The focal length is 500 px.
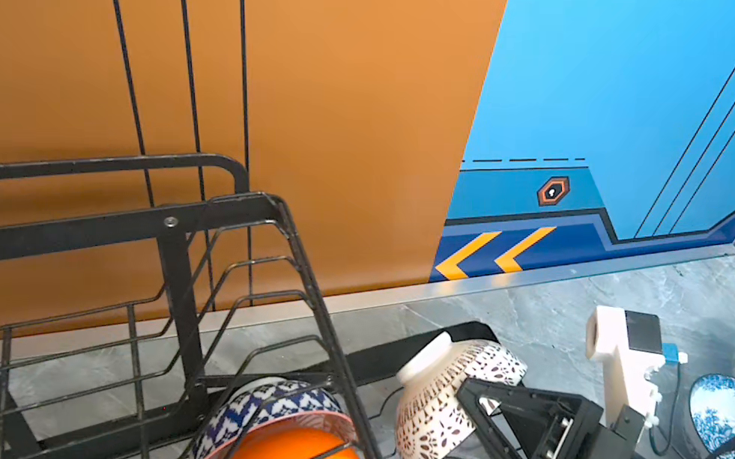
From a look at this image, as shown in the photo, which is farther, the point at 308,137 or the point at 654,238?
the point at 654,238

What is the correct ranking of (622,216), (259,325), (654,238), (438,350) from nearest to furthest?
(438,350)
(259,325)
(622,216)
(654,238)

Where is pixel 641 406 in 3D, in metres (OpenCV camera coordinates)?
(0.171, 0.104, 0.285)

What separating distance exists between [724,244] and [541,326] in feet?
1.521

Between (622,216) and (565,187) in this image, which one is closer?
(565,187)

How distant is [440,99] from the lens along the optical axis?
454mm

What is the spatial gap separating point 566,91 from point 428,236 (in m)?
0.211

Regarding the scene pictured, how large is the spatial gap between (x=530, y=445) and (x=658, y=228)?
0.503 meters

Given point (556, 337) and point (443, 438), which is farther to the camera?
point (556, 337)

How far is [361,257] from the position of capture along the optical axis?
569 millimetres

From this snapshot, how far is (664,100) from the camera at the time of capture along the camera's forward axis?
519 mm

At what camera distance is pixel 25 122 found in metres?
0.400

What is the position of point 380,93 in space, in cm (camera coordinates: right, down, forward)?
(1.6, -10.9, 43.9)

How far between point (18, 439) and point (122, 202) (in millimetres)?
173

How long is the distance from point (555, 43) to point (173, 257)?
0.355 meters

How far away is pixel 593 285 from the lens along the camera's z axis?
62.9 cm

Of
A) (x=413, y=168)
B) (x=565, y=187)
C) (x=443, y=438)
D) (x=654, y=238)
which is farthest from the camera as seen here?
(x=654, y=238)

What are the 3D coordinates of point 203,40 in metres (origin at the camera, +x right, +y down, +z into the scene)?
(-0.108, -0.123, 0.384)

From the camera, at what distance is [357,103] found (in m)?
0.441

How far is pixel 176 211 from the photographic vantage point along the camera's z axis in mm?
280

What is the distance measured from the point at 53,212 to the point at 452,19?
343 mm

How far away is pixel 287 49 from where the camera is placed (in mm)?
399

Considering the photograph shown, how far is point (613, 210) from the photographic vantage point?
0.626 metres
